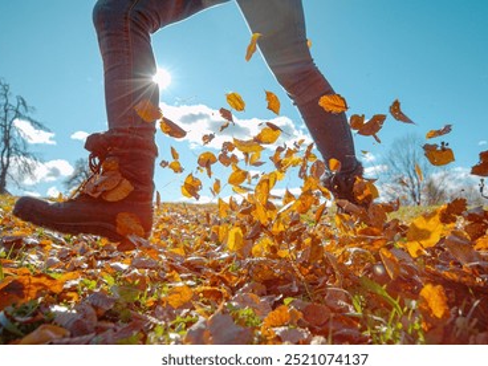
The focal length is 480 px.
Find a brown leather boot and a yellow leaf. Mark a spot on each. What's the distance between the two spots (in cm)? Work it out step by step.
Brown leather boot: pixel (105, 191), depth ≈ 94.0 cm
Yellow leaf: pixel (423, 232), depth ≈ 65.8 cm
Offset in the image plane ≈ 53.2 cm
Depth offset = 94.0 − 65.8 = 28.2 cm
Distance = √(offset in the image plane² + depth offset²) = √(53.2² + 28.2²) = 60.2 cm
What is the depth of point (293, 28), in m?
1.106
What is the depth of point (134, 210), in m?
0.966
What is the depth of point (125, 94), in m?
0.960
